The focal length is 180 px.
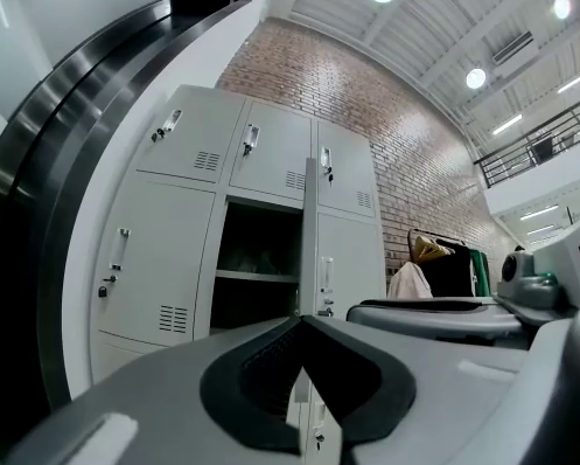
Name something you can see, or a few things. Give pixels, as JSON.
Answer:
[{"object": "railed gallery", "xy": [558, 131]}]

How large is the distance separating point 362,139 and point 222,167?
26.60 inches

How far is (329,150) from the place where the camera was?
670 mm

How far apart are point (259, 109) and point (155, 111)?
1.268ft

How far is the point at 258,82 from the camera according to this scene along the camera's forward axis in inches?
48.56

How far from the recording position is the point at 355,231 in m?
0.60

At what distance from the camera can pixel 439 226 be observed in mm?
1572

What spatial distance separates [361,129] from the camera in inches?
58.95

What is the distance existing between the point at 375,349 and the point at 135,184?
61.1 centimetres

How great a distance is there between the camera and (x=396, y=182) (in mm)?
1453

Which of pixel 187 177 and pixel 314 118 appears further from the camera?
pixel 314 118

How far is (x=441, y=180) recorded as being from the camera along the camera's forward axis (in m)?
1.90

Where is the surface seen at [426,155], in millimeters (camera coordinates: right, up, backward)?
(1840, 1053, -1910)

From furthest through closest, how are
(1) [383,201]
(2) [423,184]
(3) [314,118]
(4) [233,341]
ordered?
(2) [423,184], (1) [383,201], (3) [314,118], (4) [233,341]

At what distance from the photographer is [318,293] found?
1.619ft

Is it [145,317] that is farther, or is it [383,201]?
[383,201]

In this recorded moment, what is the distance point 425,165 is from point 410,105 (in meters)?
1.51

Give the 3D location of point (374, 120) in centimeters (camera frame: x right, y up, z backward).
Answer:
(91.3, 123.7, -163.8)
